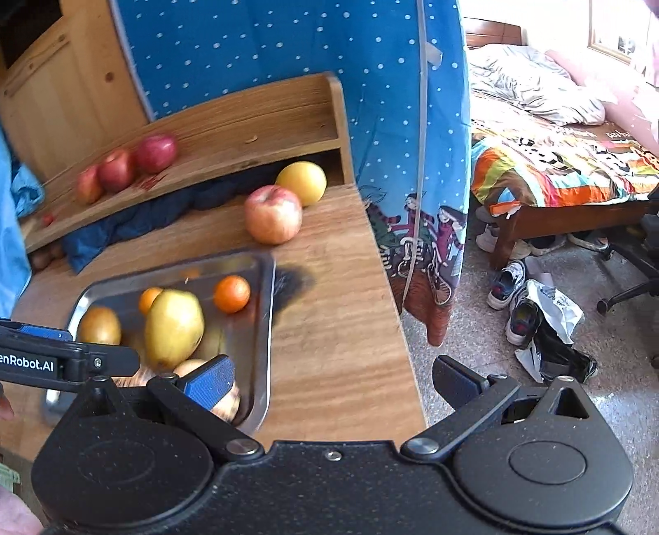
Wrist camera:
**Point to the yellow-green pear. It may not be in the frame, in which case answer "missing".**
(175, 326)

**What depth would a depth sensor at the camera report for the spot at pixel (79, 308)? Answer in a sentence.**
The spot at pixel (79, 308) is at a depth of 30.9 cm.

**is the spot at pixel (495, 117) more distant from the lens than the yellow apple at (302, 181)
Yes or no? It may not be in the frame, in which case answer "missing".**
Yes

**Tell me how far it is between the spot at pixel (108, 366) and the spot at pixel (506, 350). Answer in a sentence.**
Taking depth into account, the spot at pixel (108, 366) and the spot at pixel (506, 350) are 111.1 cm apart.

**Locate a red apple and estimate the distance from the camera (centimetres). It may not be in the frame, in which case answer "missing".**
(272, 214), 29.6 cm

